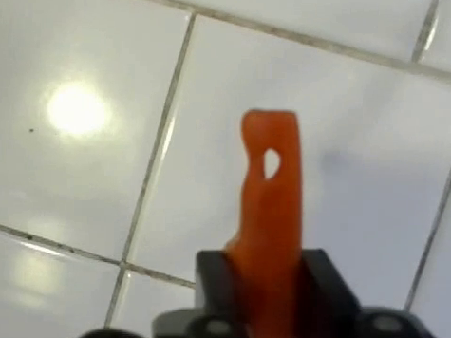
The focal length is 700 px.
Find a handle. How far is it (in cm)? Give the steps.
Location: (273, 198)
Opposite edges: (226, 247), (301, 250)
Apparent size = sqrt((301 - 226)^2 + (250 - 247)^2) = 75 px
Real size: about 1.7 cm
Depth = focal length * real size / apparent size = 700 * 1.7 / 75 = 15.9 cm
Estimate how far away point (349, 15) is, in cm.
26.3
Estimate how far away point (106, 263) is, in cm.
28.2
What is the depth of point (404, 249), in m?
0.268
